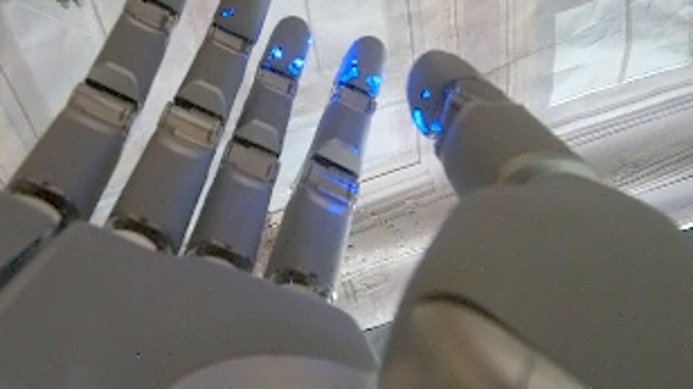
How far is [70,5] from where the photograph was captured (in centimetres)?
40.4

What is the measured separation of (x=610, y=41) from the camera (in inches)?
24.04

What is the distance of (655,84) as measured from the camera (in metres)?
0.66

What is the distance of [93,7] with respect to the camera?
0.41m

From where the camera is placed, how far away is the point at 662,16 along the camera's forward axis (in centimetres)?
61.2

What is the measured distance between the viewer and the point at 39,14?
398mm

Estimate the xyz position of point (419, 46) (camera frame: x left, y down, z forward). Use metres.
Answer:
(-0.073, -0.146, 0.536)

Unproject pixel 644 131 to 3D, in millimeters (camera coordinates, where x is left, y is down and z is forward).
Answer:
(-363, -78, 699)

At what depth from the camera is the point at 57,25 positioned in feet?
1.34

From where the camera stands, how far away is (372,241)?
0.65 m

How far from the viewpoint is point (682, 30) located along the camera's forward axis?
0.62 metres

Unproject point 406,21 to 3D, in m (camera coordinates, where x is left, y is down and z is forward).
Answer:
(-0.057, -0.166, 0.518)
